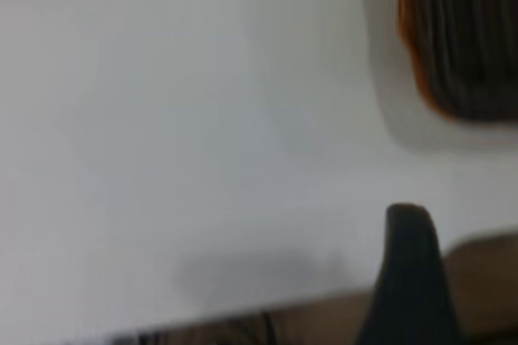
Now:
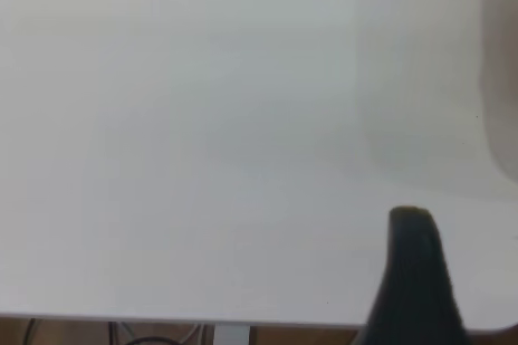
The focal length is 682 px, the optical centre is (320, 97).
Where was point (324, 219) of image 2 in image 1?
[247, 218]
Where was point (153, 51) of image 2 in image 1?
[45, 85]
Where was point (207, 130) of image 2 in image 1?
[119, 156]
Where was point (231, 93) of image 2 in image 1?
[134, 113]
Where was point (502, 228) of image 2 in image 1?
[401, 193]
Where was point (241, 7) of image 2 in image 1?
[121, 19]
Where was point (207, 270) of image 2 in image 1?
[153, 287]
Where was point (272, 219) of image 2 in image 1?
[201, 228]
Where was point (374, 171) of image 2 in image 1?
[283, 164]
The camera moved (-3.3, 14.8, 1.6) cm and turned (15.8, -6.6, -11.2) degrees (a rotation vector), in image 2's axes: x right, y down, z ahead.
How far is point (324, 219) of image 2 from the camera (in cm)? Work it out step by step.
Same point in image 1: (247, 218)
Lens distortion: small
Without the rotation = (247, 218) rotated by (-15.8, 6.6, 11.2) degrees = (279, 414)
Shift in y = 414 - 219 = 195 px
Pixels from centre = 414 - 97 = 317 px
Depth = (focal length * move down - pixels from centre * move ahead) / shift = (682 * 14.8 - 317 * 1.6) / 195 = (10093.6 - 507.2) / 195 = 9586.4 / 195 = 49.2 cm
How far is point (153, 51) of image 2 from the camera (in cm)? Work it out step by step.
Same point in image 1: (45, 85)
Lens distortion: small
Without the rotation = (45, 85) rotated by (-15.8, 6.6, 11.2) degrees = (117, 227)
Shift in y = 227 - 51 = 176 px
Pixels from centre = 227 - 97 = 130 px
Depth = (focal length * move down - pixels from centre * move ahead) / shift = (682 * 14.8 - 130 * 1.6) / 176 = (10093.6 - 208) / 176 = 9885.6 / 176 = 56.2 cm
